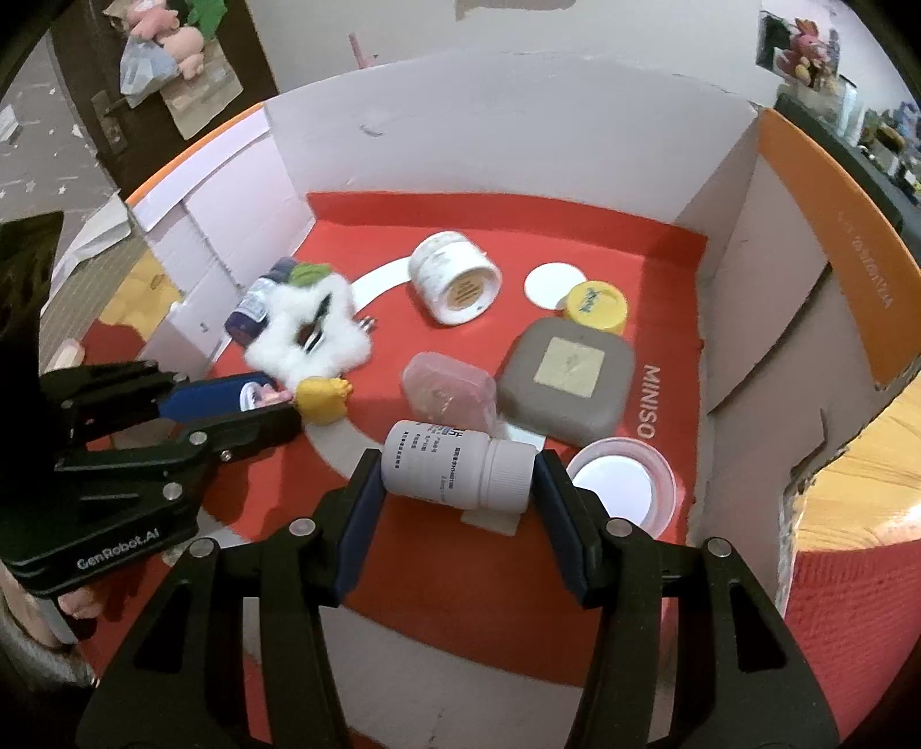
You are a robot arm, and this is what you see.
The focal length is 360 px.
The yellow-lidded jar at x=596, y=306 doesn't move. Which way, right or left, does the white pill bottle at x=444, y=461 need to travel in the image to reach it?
right
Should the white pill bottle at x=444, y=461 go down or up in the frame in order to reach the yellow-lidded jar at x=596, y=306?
up
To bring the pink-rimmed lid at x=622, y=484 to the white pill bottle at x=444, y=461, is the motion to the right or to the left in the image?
left
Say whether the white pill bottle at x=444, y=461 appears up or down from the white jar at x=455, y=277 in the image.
down
